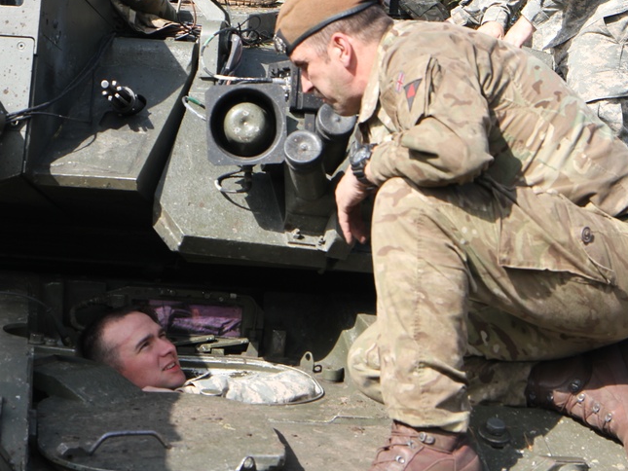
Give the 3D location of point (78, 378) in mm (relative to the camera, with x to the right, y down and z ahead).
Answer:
(-759, 459, 3693)

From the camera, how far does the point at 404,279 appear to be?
3.21 metres

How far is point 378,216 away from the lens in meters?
3.32

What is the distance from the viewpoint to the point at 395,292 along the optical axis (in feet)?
10.6

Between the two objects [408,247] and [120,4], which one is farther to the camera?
[120,4]

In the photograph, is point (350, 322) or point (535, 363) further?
point (350, 322)

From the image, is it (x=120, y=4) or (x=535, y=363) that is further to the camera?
(x=120, y=4)

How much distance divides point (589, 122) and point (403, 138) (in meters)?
0.70

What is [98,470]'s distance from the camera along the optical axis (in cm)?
309

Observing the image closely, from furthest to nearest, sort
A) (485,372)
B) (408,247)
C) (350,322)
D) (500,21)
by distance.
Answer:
(500,21) > (350,322) > (485,372) > (408,247)

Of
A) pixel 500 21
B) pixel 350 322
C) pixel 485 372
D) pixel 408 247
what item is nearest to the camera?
pixel 408 247

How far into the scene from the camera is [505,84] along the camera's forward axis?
3464 millimetres

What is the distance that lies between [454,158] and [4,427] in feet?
4.72

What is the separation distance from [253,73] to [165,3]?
648 mm

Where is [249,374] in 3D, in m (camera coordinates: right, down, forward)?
(-0.25, 0.53, 4.40)

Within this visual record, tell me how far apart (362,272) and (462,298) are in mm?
1378

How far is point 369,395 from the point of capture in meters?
3.88

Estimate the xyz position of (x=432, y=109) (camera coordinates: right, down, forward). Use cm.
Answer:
(33, -35, 320)

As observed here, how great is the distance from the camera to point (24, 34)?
434cm

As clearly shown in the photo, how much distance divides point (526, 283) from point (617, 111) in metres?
2.72

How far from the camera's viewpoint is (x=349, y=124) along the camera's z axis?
3.95 meters

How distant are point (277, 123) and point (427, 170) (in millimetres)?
1053

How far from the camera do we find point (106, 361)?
13.6 ft
